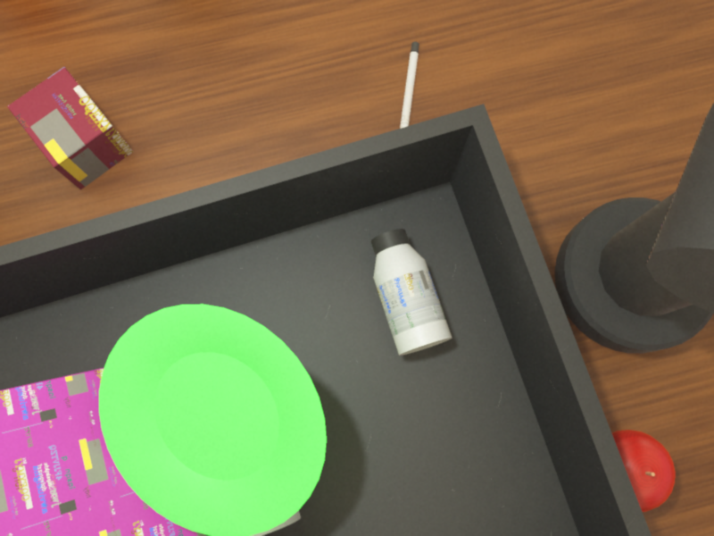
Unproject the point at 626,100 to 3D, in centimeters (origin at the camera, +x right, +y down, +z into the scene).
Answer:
(24.5, -15.2, 61.0)

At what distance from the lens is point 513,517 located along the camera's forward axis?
52.9 cm

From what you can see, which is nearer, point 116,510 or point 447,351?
point 116,510

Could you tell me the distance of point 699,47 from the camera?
622 mm

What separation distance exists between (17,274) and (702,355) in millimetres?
540

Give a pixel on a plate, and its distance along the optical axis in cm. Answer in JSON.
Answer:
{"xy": [212, 420], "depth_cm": 45.2}

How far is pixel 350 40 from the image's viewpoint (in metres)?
0.622

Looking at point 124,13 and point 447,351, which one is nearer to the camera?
point 447,351

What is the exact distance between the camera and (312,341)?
1.832ft

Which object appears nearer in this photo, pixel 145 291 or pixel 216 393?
pixel 216 393

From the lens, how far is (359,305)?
1.854 ft

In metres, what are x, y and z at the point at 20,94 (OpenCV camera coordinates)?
(-0.305, -0.157, 0.609)

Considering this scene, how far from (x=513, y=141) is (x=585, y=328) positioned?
177mm

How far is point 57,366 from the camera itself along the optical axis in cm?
55.3

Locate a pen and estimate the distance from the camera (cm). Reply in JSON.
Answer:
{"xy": [410, 85], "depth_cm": 60.5}

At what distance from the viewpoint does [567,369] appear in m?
0.438

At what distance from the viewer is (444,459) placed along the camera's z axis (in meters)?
0.538

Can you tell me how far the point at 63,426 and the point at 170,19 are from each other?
380mm

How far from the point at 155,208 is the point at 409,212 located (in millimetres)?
220
